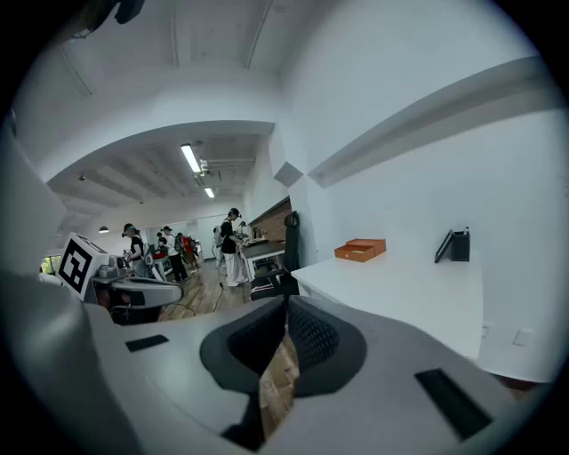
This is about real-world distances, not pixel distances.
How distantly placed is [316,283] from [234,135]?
140.41 inches

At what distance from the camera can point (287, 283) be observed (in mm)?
1358

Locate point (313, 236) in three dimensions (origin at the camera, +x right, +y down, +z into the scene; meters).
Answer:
(0.296, 0.082, 1.389)

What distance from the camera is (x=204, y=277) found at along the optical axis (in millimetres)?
3756

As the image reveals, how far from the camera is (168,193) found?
188.16 inches

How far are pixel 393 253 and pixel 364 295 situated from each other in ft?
1.877

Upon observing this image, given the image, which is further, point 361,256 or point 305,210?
point 305,210

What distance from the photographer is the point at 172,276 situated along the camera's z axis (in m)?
4.059

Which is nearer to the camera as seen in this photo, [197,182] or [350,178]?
[350,178]

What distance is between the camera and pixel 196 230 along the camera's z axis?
519.5 cm

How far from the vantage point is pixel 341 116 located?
0.798 m

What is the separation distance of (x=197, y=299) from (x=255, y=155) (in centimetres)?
398.5

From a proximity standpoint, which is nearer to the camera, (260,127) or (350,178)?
(350,178)

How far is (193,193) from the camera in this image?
512.0 centimetres

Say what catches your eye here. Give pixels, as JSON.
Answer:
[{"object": "orange box", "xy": [360, 250]}, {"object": "dark holder", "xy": [455, 246]}]

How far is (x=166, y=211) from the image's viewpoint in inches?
187.81

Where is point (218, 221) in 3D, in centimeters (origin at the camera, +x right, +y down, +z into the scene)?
(-284.6, -31.2, 539.1)

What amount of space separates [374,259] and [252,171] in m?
4.178
